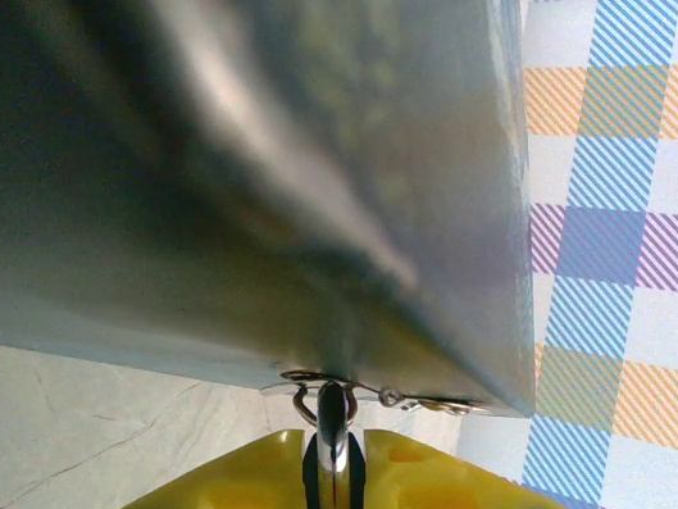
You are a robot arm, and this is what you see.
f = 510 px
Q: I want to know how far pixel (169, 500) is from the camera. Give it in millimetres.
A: Roughly 65 millimetres.
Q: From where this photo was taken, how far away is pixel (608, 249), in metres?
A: The depth is 0.611 metres.
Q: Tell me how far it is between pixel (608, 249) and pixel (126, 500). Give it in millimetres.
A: Just about 615 millimetres.
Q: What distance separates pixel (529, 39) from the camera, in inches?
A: That's 26.4 inches.
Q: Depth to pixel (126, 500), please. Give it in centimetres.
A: That's 13.6 centimetres.
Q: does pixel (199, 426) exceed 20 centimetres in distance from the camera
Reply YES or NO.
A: NO
